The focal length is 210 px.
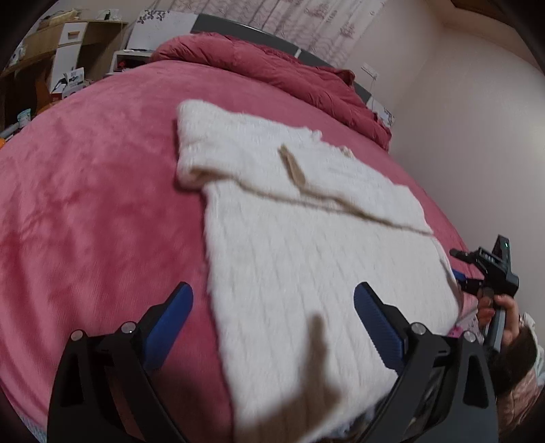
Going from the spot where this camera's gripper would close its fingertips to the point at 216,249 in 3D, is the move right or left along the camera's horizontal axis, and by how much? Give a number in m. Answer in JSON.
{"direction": "left", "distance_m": 0.034}

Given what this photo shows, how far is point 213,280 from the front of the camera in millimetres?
112

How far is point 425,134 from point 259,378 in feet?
8.66

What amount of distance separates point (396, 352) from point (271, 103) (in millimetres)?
619

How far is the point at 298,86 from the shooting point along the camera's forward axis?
0.98 m

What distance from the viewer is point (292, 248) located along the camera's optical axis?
15.2cm

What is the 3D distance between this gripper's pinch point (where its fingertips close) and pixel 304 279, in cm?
2.4

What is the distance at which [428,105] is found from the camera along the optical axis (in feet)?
5.33

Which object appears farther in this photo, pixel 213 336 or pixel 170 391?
pixel 213 336

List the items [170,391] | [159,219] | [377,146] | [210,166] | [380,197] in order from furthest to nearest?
[377,146] → [380,197] → [210,166] → [159,219] → [170,391]

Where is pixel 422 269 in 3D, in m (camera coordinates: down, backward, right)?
(0.059, -0.246, 0.220)

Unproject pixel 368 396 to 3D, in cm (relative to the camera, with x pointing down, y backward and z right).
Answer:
(11.9, -10.3, 6.9)

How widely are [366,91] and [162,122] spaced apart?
2.40 m

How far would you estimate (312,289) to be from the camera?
0.14 metres

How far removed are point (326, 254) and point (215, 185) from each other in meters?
0.10

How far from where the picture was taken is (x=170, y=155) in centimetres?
18.1

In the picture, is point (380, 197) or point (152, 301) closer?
point (152, 301)

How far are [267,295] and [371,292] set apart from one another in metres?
0.06

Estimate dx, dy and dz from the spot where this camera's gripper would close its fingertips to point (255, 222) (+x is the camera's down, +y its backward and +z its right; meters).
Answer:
(-0.040, -0.022, -0.012)

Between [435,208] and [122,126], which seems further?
[435,208]

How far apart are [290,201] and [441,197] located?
216.3 cm

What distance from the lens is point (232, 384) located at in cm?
8.1

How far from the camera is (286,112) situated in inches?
20.05

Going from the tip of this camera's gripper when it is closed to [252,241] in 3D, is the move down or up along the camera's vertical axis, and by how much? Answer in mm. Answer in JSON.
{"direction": "up", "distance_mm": 27}

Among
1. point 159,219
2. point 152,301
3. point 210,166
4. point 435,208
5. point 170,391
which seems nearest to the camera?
point 170,391

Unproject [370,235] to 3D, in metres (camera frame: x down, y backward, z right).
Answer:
(0.007, -0.229, 0.115)

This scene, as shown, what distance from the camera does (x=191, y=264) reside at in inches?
4.69
